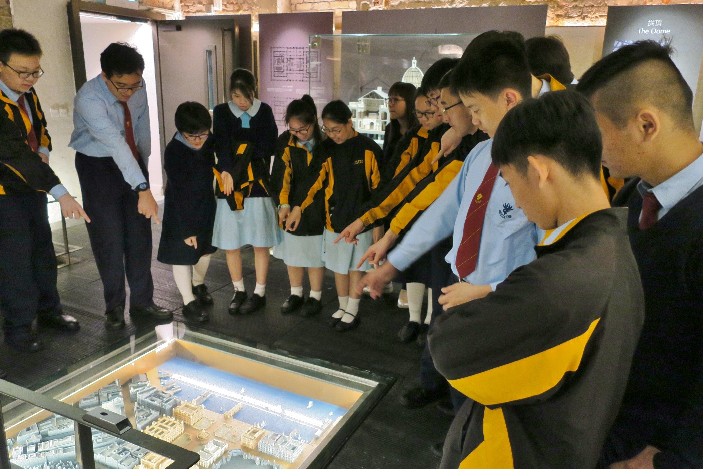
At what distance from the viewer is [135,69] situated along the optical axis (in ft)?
9.47

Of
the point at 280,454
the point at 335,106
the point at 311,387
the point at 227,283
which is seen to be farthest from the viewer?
the point at 227,283

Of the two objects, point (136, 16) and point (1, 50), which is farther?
point (136, 16)

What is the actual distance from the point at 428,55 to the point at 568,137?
3099 millimetres

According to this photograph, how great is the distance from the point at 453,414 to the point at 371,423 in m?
0.38

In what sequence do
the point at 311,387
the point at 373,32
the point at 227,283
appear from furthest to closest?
the point at 373,32 > the point at 227,283 > the point at 311,387

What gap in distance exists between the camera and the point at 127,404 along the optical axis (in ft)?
7.10

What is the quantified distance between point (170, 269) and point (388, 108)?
7.39ft

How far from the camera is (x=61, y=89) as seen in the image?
16.6ft

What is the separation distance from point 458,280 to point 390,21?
402cm

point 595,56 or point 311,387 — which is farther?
point 595,56

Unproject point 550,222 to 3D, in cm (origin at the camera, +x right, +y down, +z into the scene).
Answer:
(37, -2, 93)

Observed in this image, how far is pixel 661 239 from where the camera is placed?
104 cm

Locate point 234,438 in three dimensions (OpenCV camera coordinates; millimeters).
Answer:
(-469, 817, 2014)

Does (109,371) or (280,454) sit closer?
(280,454)

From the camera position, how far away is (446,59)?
2568 mm

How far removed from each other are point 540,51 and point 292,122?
4.99 feet

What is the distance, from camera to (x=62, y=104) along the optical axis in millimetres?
5094

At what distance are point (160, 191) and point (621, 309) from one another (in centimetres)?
676

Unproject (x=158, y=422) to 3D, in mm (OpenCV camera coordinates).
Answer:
(-791, 767, 2059)

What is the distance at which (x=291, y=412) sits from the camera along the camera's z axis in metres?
2.22

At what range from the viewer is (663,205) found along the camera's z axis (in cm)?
109

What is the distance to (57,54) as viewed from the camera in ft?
16.3
